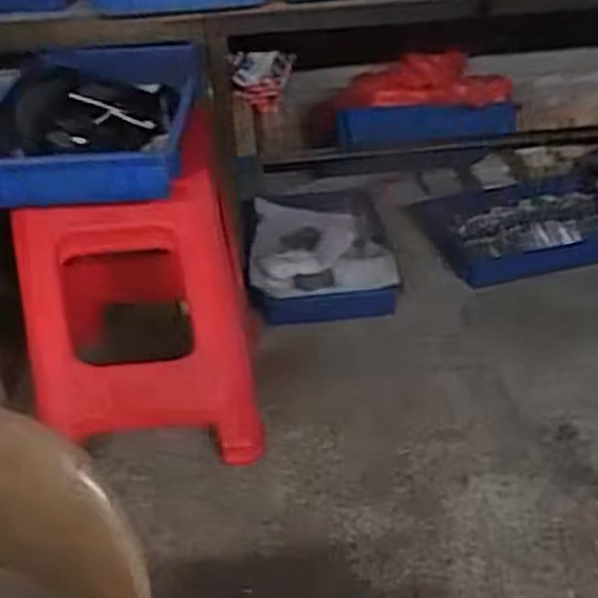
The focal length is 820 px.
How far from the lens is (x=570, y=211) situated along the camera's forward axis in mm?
1771

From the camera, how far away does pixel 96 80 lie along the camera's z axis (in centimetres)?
125.6

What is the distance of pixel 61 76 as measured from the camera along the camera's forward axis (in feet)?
3.821

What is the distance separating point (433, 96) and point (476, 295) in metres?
0.426

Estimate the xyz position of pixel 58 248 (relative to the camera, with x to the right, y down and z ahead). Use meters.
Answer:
(-0.332, -0.070, 1.122)

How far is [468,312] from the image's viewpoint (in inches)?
64.02

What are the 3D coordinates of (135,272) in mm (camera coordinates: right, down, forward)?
(-299, -48, 1489)

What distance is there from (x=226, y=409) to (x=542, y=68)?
114.2 cm

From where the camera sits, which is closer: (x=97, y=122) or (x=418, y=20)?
(x=97, y=122)

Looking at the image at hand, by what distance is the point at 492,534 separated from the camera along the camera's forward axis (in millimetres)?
1201

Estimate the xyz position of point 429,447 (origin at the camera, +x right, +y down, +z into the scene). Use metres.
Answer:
(0.208, 0.238, 1.320)

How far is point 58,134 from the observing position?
3.616 feet

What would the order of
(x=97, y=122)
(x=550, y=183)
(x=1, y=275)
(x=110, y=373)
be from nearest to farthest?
1. (x=97, y=122)
2. (x=110, y=373)
3. (x=1, y=275)
4. (x=550, y=183)

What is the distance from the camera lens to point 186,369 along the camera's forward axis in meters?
1.200

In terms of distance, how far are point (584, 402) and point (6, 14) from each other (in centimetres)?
111.4

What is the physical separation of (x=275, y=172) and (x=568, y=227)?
67.6 cm

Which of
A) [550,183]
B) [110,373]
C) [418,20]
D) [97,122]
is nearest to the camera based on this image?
[97,122]

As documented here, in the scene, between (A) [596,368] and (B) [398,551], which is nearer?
(B) [398,551]

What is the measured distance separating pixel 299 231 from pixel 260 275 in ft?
0.845

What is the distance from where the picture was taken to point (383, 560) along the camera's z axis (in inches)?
46.19

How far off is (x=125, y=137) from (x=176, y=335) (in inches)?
32.89

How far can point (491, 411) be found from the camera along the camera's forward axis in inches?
56.41
